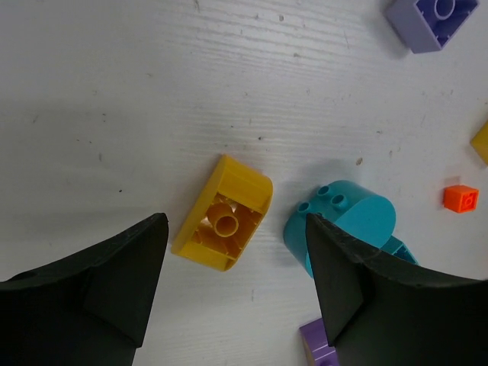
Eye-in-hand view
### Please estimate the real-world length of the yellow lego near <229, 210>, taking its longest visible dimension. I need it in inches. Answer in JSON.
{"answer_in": 2.3}

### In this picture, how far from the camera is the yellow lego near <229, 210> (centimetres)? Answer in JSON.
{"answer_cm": 16.0}

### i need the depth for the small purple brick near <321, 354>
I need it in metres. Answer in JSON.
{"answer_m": 0.219}

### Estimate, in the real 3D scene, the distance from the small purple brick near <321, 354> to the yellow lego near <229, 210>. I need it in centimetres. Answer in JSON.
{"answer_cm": 14.2}

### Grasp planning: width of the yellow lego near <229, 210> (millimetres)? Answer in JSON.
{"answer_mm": 35}

